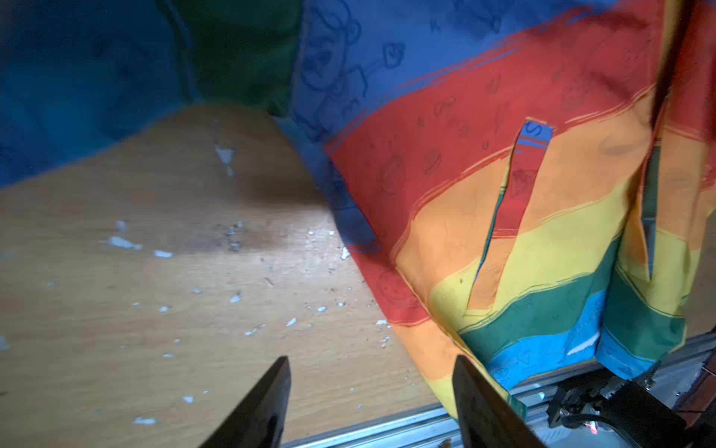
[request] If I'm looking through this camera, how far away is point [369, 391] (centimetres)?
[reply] 20.5 centimeters
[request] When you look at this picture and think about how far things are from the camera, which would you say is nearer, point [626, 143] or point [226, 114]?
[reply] point [226, 114]
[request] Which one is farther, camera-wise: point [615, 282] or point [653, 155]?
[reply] point [615, 282]
